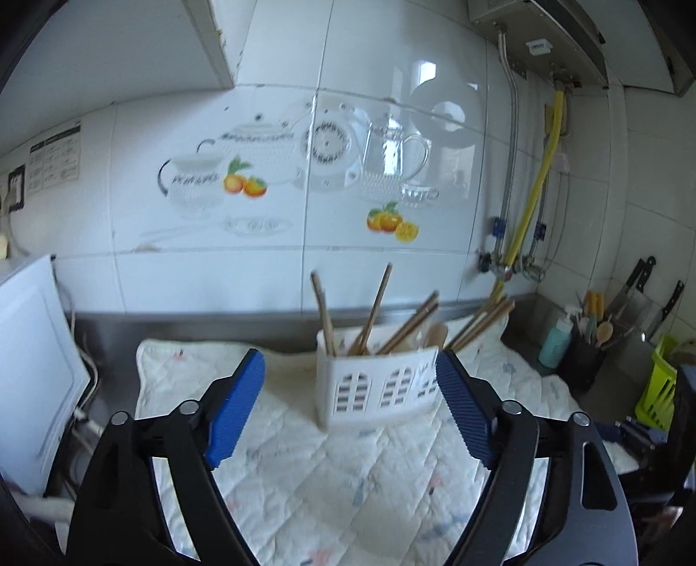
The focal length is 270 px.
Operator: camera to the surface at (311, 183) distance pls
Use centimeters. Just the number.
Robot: 37.7
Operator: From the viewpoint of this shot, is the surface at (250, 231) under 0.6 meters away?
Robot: Yep.
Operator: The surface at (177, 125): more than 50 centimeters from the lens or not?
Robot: Nope.
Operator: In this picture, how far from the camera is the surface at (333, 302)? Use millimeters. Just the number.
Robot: 463
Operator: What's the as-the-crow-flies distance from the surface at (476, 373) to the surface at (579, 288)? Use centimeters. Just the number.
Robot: 37.5
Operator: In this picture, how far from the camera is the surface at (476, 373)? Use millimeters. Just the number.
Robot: 487
